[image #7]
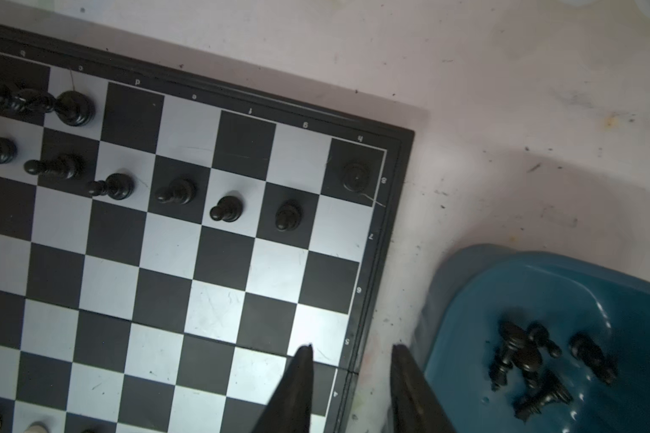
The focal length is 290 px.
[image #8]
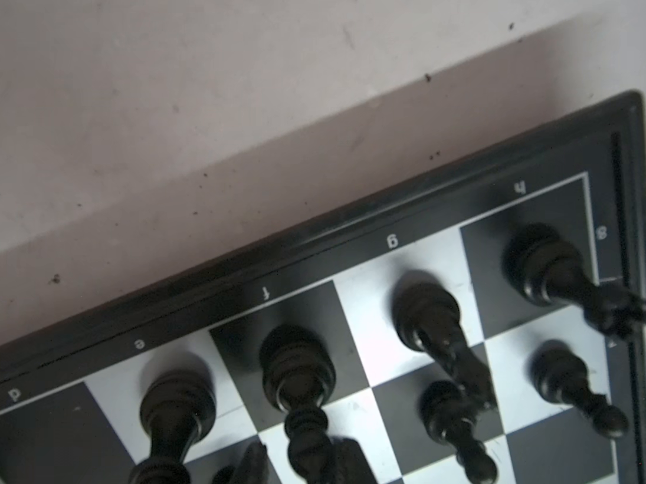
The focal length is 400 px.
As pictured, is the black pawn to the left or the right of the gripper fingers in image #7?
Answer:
left
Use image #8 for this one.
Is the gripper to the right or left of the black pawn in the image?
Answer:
left
